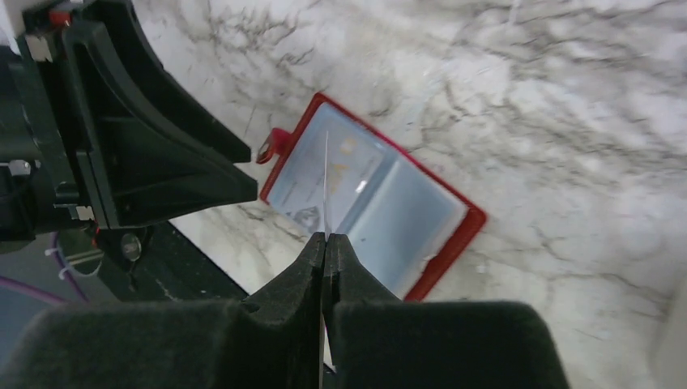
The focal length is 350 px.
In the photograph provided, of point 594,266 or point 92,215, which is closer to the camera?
point 92,215

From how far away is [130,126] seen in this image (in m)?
0.170

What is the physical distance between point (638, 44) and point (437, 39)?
0.113 metres

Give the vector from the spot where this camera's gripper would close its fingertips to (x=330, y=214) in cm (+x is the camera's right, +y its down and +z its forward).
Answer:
(-0.5, -0.5, 12.1)

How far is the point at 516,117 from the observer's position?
0.224 meters

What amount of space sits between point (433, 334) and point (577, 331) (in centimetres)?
25.2

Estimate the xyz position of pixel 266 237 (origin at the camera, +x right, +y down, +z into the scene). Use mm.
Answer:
(-71, 36, 314)

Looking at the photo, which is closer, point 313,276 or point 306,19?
point 313,276

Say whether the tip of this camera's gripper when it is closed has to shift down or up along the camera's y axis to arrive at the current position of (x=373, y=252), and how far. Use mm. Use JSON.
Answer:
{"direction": "down", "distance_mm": 22}

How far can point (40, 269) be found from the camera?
1.487 ft

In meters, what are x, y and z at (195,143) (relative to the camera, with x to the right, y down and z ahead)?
(-0.082, -0.029, 0.190)

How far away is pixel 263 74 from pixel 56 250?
36.9 centimetres

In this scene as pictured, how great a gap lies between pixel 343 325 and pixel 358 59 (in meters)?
0.254

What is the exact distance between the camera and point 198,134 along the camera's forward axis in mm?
236

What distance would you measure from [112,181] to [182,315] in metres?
0.173

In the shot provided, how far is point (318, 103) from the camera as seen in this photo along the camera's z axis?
0.270 m

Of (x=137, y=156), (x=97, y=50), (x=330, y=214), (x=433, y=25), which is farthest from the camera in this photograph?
(x=330, y=214)

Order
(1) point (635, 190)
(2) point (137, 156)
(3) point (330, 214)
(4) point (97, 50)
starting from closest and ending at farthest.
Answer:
(4) point (97, 50) < (2) point (137, 156) < (1) point (635, 190) < (3) point (330, 214)

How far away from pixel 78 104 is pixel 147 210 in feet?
0.212

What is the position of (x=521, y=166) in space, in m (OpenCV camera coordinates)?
(0.114, -0.020, 0.227)

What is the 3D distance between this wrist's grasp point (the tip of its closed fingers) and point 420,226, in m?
0.099

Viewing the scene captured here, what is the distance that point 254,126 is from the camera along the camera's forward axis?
303 mm

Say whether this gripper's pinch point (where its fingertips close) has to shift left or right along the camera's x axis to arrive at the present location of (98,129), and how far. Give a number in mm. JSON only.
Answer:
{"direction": "left", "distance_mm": 106}

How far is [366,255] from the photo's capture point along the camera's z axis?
26.1 cm

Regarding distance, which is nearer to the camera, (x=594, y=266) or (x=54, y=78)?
(x=54, y=78)

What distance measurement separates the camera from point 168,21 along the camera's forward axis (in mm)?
327

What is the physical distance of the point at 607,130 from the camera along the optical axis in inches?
8.12
